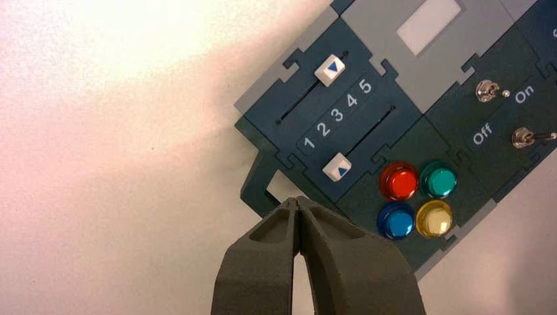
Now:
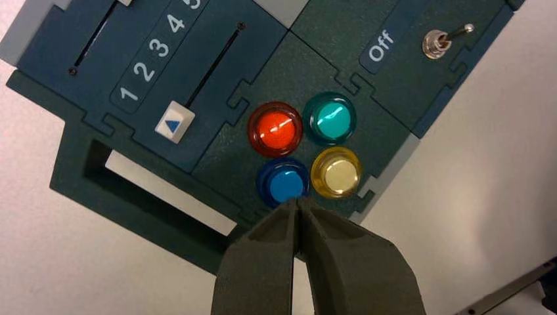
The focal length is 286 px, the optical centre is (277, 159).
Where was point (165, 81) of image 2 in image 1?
[335, 138]
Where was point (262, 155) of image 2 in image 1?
[386, 198]
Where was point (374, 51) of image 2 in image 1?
[477, 137]
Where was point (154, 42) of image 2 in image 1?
[335, 111]
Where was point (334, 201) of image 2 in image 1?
[427, 239]
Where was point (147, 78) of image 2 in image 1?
[324, 134]
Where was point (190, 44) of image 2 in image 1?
[357, 115]
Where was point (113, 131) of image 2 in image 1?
[293, 166]
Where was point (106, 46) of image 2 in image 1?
[303, 109]
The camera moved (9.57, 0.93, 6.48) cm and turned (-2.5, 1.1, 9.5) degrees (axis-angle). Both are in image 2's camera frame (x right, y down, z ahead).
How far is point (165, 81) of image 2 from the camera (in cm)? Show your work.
Same point in image 1: (335, 138)
Lens distortion: small
Without the rotation = (335, 138) rotated by (2.5, -1.1, -9.5) degrees = (324, 117)
Disparity in x = 324 - 165 = 159 px
Pixels from centre = 324 - 277 = 47 px
Depth = (focal length · move right - pixels from centre · move ahead) / disparity = (286 · 9.57 - 47 · 6.48) / 159 = (2737.02 - 304.56) / 159 = 2432.46 / 159 = 15.3 cm
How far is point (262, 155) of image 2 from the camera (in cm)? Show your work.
Same point in image 1: (386, 198)
Lens distortion: small
Without the rotation = (386, 198) rotated by (2.5, -1.1, -9.5) degrees = (383, 167)
Disparity in x = 383 - 262 = 121 px
Pixels from centre = 383 - 277 = 106 px
Depth = (focal length · move right - pixels from centre · move ahead) / disparity = (286 · 9.57 - 106 · 6.48) / 121 = (2737.02 - 686.88) / 121 = 2050.14 / 121 = 16.9 cm
